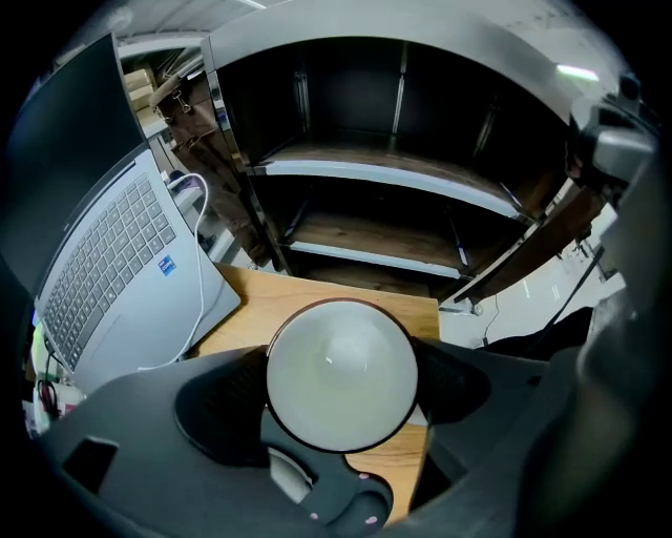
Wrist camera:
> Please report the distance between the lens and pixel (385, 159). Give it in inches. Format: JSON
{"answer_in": 12.4}
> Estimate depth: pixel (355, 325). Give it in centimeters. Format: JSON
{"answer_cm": 9.5}
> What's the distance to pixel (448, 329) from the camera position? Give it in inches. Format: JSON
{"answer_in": 27.5}
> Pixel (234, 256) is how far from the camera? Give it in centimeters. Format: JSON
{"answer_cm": 106.7}
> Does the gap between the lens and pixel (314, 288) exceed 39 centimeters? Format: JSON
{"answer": false}
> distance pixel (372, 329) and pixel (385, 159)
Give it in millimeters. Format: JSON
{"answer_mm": 370}
